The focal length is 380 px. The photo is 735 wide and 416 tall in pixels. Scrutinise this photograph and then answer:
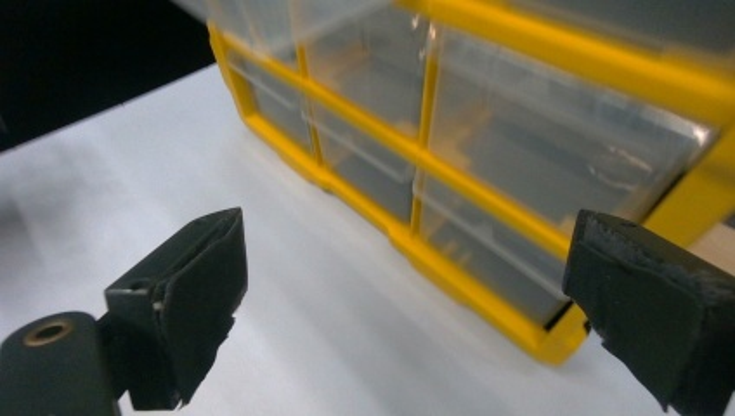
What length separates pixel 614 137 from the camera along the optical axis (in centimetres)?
14.8

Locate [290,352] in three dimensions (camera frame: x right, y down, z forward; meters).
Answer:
(-0.057, 0.109, 0.281)

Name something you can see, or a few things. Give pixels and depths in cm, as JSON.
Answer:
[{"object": "bottom drawers", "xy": [484, 226], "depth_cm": 22.5}]

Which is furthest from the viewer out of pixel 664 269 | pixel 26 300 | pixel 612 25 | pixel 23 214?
pixel 23 214

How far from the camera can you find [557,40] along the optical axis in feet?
0.463

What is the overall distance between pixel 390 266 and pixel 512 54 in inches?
8.14

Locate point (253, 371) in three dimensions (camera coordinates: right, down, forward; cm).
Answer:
(-8.2, 12.0, 27.3)

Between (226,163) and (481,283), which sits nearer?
(481,283)

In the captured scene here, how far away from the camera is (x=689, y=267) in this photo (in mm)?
64

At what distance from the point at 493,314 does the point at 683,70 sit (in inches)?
7.61

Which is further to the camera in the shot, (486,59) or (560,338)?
(560,338)

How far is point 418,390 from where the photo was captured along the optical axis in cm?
26.1

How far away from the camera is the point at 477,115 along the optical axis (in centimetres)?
19.2

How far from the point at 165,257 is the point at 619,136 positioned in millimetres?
161

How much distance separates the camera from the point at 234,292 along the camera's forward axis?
0.085 m

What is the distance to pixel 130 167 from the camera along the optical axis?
0.418 metres

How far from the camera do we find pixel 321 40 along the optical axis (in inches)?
10.09

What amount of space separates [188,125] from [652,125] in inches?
18.34
